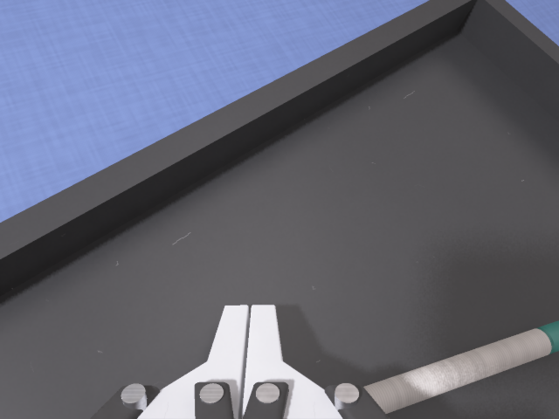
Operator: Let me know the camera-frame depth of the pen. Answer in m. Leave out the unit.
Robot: 0.128
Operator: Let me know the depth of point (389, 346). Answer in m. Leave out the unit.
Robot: 0.135
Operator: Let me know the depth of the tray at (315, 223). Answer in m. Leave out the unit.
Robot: 0.148
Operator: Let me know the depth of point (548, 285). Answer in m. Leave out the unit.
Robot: 0.154
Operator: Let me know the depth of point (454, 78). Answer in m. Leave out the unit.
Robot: 0.188
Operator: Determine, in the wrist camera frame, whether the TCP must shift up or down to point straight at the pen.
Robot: down
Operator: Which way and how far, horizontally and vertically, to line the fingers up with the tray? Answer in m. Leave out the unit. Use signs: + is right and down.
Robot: (+0.017, -0.007)
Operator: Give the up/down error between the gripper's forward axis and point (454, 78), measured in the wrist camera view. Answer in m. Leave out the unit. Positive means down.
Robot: -0.031
